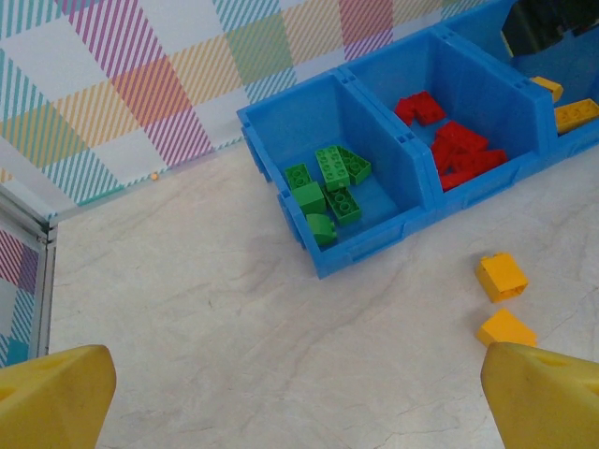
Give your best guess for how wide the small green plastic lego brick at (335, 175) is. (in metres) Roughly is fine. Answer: It measures about 0.03 m.
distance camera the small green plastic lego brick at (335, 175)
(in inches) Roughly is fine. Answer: Approximately 19 in.
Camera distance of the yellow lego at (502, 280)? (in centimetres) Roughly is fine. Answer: Close to 38 cm.
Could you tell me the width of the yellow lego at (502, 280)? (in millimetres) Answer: Approximately 41 mm.
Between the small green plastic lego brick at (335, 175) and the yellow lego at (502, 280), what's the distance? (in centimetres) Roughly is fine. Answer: About 23 cm, straight-line.
